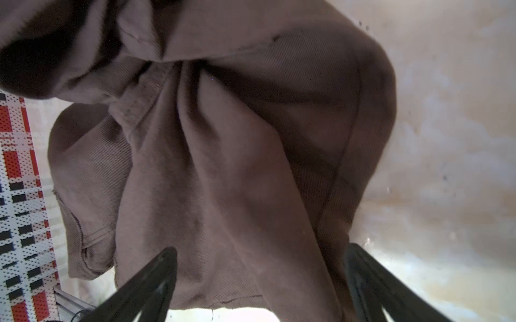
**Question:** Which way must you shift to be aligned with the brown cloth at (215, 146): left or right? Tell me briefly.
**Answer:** Left, as far as I can tell.

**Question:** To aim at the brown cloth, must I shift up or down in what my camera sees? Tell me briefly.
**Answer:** Up, in the camera frame.

